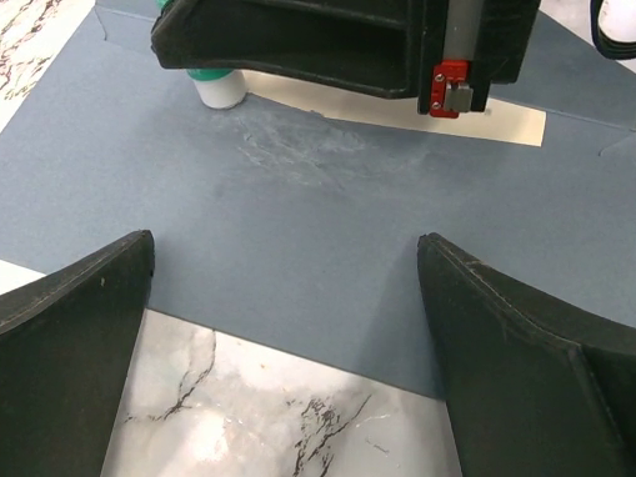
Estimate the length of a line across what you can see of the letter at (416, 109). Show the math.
Real size: about 10.9 cm
Edge pixels: (247, 88), (544, 126)
Apparent size = sqrt((544 - 247)^2 + (126 - 88)^2) = 299 px
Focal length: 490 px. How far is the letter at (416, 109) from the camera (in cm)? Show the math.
Distance from the camera = focal length * real size / apparent size = 490 * 10.9 / 299 = 17.9 cm
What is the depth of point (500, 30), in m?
0.099
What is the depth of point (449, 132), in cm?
17.4
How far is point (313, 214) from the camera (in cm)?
15.9
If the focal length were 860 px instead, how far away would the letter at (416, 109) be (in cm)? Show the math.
Distance from the camera = focal length * real size / apparent size = 860 * 10.9 / 299 = 31.4 cm
